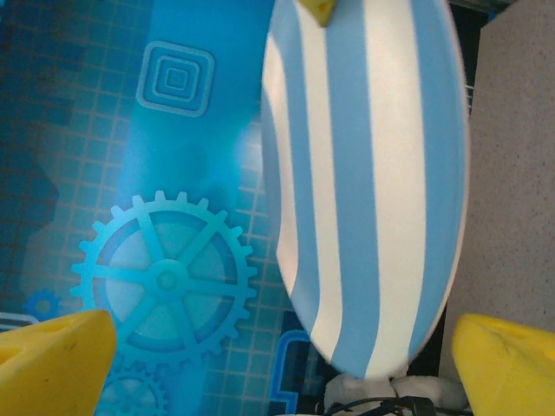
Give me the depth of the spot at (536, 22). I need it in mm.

Around 515mm.

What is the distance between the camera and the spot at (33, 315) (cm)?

It's roughly 50.7cm from the lens.

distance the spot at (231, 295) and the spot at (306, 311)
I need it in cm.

roughly 36.7cm

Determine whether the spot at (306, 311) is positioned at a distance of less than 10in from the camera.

Yes

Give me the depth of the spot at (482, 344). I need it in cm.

Looks like 8.0cm.

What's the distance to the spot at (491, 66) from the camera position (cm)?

It's roughly 59.5cm from the lens.

